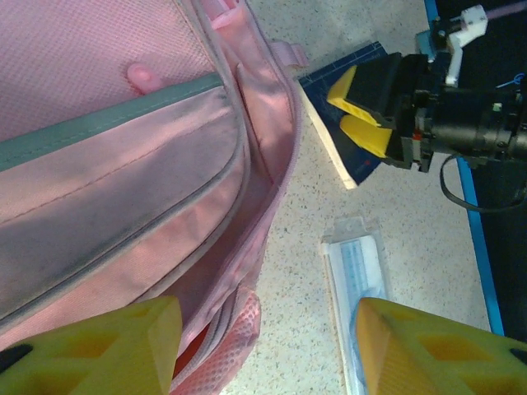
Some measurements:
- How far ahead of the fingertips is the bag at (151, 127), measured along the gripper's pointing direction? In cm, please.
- That'd be 8.2 centimetres.
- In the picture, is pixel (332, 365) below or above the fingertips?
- In the picture, pixel (332, 365) is below the fingertips.
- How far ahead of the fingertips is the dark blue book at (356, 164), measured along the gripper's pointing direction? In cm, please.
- That'd be 26.9 centimetres.
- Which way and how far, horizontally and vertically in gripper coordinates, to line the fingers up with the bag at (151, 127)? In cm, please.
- It's 5.6 centimetres left and 3.4 centimetres up in the gripper's frame.
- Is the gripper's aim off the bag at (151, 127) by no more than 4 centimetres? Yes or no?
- no
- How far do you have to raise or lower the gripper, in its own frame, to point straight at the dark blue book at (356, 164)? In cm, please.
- Shift 5.7 centimetres down.
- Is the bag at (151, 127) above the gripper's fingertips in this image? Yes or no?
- Yes.
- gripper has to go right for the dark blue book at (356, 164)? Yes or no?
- yes
